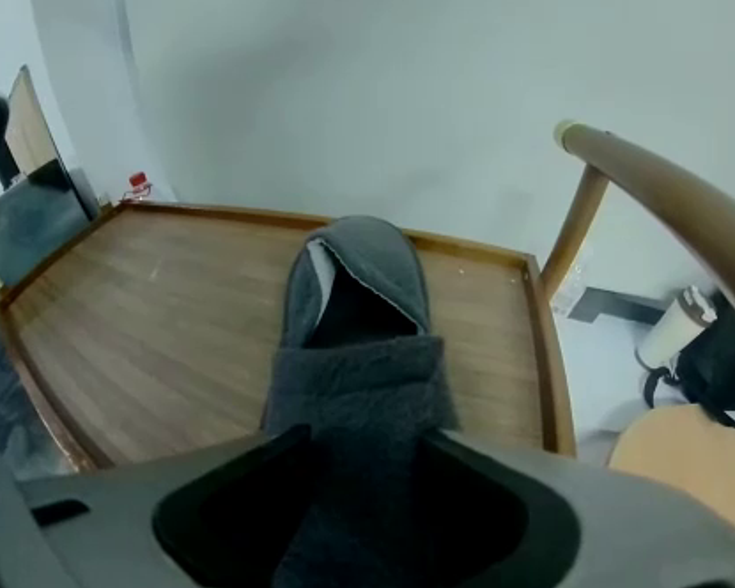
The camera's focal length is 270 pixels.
Is point (337, 195) or point (429, 149) the nearer one?
=> point (429, 149)
Give the depth of point (250, 250) relative to the camera. Give it in centimetres.
=> about 27cm
Which is closer: point (431, 176), point (500, 78)?
=> point (500, 78)
Of the two, point (321, 193) and point (541, 126), which one is farther back?
=> point (321, 193)
